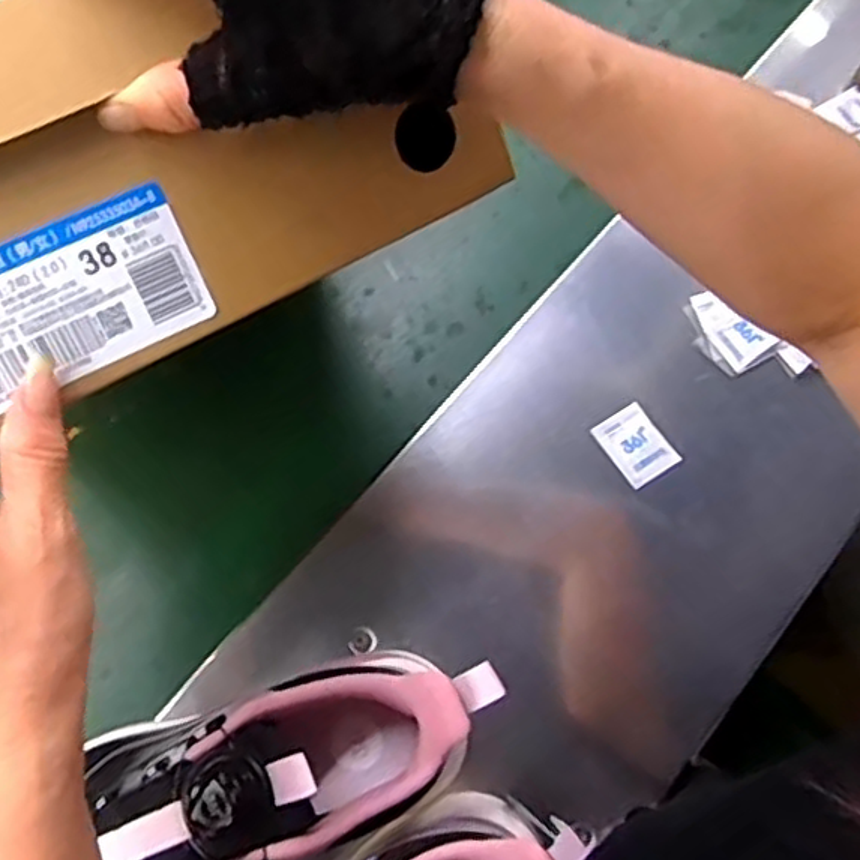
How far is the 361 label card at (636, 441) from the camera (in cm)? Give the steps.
Opposite edges: (612, 414), (659, 476)
Actual size ~ 4.8 cm
Size in pixels = sqrt((659 - 612)**2 + (476 - 414)**2) = 78 px
Focal length ~ 870 px
Depth = focal length * actual size / size in pixels = 870 * 4.8 / 78 = 53.5 cm
